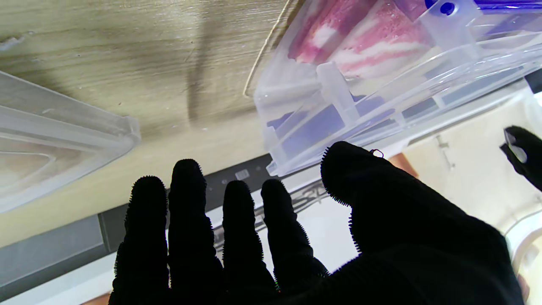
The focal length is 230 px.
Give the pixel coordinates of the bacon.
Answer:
(360, 39)

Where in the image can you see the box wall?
(339, 97)

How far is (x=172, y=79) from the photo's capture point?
0.429ft

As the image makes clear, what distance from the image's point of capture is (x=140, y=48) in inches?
3.98

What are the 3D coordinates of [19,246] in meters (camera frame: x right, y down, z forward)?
(-0.381, 0.145, 0.353)

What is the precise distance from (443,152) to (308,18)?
0.725m

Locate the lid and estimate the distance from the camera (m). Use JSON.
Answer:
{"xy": [55, 140], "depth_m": 0.113}

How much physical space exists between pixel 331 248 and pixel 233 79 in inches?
16.91

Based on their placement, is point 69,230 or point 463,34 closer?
point 463,34

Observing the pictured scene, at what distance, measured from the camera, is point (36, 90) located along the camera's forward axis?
9.7 cm

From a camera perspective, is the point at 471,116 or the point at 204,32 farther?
the point at 471,116

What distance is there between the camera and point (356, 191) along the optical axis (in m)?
0.075

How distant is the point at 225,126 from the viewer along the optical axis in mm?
236

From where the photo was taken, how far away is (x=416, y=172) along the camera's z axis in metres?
0.607

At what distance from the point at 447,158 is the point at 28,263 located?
3.096 ft

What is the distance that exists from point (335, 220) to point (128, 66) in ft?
1.571

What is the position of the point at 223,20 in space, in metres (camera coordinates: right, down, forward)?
(-0.018, -0.060, 0.105)

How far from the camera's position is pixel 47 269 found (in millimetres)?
352

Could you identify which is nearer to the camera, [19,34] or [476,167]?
[19,34]

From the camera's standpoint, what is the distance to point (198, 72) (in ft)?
0.439
